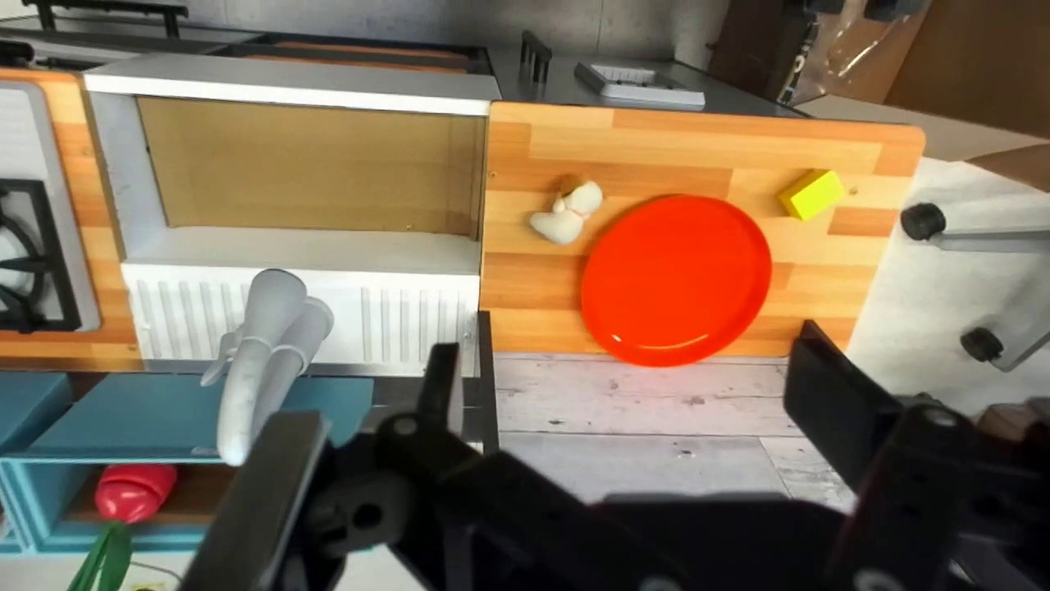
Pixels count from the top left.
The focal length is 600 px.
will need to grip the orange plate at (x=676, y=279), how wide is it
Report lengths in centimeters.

19 cm

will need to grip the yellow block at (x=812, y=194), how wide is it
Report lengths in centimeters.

4 cm

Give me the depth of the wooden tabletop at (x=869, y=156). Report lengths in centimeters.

55 cm

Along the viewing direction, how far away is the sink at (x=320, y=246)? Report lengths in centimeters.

62 cm

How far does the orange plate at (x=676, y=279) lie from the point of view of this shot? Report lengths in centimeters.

59 cm

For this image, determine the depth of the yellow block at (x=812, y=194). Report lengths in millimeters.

550 mm

